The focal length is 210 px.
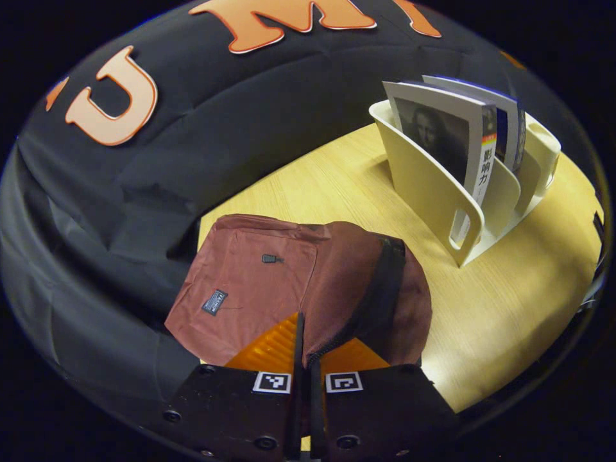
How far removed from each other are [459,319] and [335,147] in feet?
1.75

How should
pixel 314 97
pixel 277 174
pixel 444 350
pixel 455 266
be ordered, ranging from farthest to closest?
pixel 277 174 → pixel 314 97 → pixel 455 266 → pixel 444 350

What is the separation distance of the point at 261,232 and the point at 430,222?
0.28m

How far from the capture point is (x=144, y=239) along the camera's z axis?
49.5cm

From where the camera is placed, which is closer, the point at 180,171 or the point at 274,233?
the point at 274,233

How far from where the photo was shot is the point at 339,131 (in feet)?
1.73

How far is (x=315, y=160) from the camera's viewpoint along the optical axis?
52.7cm

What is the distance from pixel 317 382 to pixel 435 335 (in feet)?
0.81

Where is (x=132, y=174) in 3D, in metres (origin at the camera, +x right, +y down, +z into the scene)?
(-0.466, -0.177, 0.379)

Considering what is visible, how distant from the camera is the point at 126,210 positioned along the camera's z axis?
17.37 inches

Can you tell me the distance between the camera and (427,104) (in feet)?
0.52

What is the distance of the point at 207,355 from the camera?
0.22 meters

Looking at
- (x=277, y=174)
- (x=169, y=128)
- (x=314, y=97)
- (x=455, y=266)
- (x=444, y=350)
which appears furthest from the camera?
(x=277, y=174)

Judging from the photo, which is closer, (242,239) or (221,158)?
(242,239)

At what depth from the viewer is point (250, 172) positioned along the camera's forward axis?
0.55m

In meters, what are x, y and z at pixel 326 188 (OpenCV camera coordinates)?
(0.042, -0.109, 0.453)

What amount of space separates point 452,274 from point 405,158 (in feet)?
0.67

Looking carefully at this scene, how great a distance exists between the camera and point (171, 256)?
53.1cm

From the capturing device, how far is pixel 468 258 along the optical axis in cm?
22.5

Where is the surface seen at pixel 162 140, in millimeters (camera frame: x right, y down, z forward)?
(-340, -249, 351)

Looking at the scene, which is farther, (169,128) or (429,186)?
(169,128)

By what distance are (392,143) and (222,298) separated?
1.230ft

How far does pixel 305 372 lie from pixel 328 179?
1.469 feet
